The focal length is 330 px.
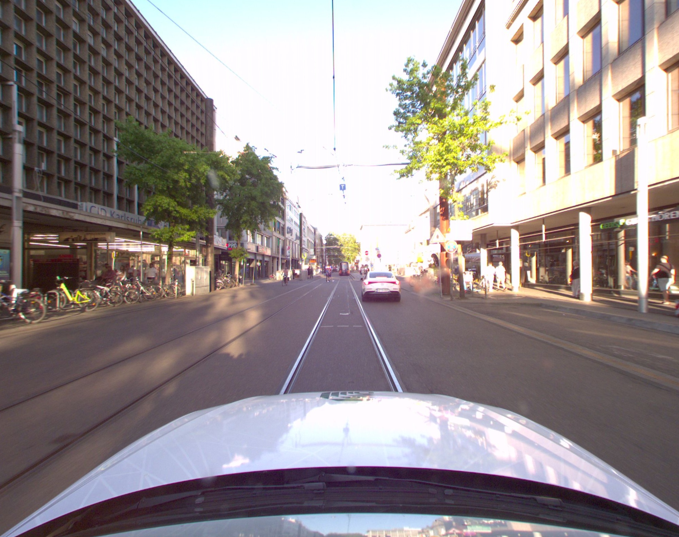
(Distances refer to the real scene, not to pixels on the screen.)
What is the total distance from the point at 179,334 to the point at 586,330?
1005 cm

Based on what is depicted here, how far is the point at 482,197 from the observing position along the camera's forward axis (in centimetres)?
2319

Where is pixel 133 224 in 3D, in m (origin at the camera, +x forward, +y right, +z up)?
(16.50, -10.30, 2.16)

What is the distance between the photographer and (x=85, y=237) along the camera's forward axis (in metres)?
15.4

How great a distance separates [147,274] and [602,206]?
2404 cm

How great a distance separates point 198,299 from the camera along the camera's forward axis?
1652 cm

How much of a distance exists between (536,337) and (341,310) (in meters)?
6.72

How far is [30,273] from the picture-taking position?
17874 mm

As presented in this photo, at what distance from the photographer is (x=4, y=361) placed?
5.66m

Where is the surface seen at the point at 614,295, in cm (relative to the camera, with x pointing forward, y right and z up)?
(1538, 1297, -127)

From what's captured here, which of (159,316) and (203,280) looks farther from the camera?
(203,280)

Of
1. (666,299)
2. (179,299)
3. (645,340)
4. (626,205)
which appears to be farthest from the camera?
(179,299)

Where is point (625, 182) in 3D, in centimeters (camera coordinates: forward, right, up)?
(1101, 969, 288)

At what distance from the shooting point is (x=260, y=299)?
1722 centimetres

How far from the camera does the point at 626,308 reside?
10.8 meters

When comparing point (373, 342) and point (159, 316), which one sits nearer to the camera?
point (373, 342)

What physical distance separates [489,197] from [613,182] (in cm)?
775

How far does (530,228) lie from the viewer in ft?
68.4

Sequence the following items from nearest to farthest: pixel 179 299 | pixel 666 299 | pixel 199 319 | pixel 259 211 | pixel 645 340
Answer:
pixel 645 340
pixel 199 319
pixel 666 299
pixel 179 299
pixel 259 211

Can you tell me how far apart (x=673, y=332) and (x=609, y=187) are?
6.36 metres

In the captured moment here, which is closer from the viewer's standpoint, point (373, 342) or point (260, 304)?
point (373, 342)

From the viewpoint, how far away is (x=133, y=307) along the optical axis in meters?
13.2

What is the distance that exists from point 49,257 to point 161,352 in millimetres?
20252
